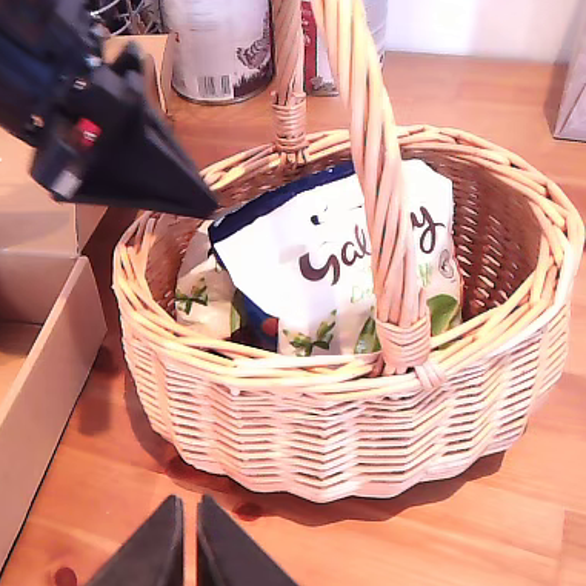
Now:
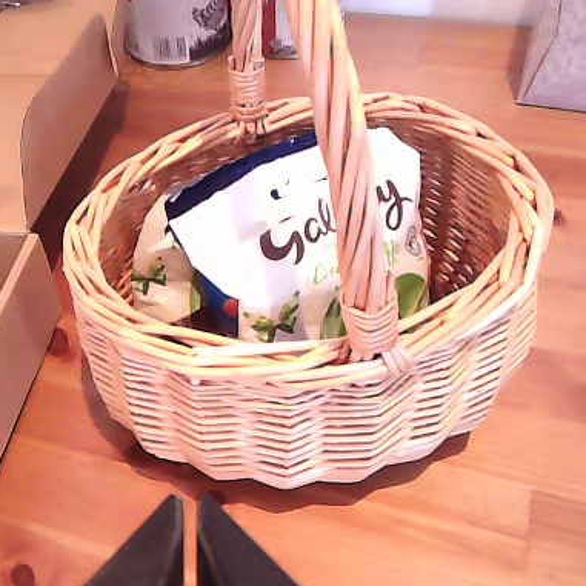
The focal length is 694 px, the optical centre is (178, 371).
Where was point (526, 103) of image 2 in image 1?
[563, 137]
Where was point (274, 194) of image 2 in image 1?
[314, 220]
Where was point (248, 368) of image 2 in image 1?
[285, 379]
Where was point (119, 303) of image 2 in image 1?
[164, 318]
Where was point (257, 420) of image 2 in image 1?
[294, 431]
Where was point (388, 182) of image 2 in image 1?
[422, 208]
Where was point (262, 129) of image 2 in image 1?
[302, 160]
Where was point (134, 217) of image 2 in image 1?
[179, 241]
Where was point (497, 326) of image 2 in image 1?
[528, 346]
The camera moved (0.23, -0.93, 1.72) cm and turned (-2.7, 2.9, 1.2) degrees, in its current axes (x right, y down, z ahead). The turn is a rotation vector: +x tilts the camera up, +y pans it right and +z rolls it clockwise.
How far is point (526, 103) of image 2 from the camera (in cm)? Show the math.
In image 1: (563, 137)
Lens distortion: small
Without the rotation = (563, 137) rotated by (2.7, -2.9, -1.2) degrees = (519, 99)
Parallax in x = 519 - 526 = -7 px, too small to triangulate
Depth: about 53.5 cm
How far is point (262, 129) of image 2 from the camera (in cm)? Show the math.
In image 1: (302, 160)
Lens distortion: small
Without the rotation = (302, 160) rotated by (2.7, -2.9, -1.2) degrees = (263, 123)
Parallax in y = 123 - 129 = -6 px, too small to triangulate
Depth: about 36.9 cm
